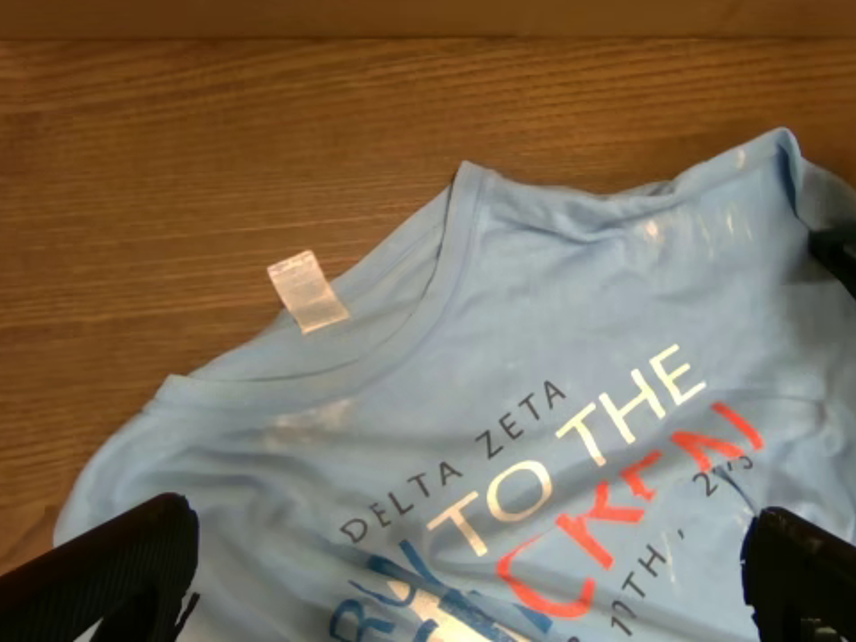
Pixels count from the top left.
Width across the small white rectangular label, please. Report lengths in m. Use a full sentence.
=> For the small white rectangular label, the width is 0.027 m.
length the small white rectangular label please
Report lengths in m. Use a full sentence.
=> At its longest, the small white rectangular label measures roughly 0.044 m.
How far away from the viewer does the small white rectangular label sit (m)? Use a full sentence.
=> The small white rectangular label appears at a camera distance of 0.324 m.
